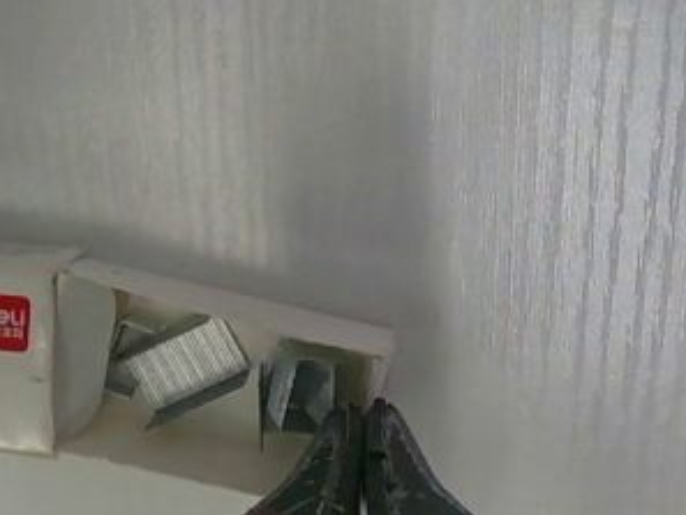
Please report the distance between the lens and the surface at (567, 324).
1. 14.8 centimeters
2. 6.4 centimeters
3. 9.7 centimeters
1
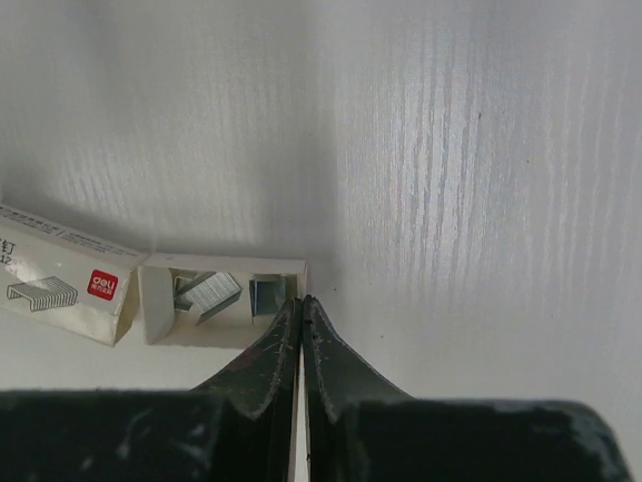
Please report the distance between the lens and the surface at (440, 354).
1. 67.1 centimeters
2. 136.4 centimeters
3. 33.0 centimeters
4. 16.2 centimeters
4
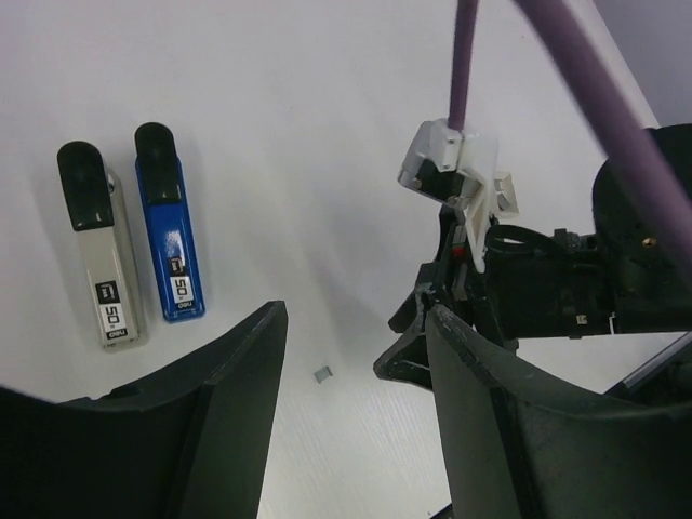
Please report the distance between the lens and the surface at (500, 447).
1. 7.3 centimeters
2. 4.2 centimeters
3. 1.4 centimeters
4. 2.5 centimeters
1
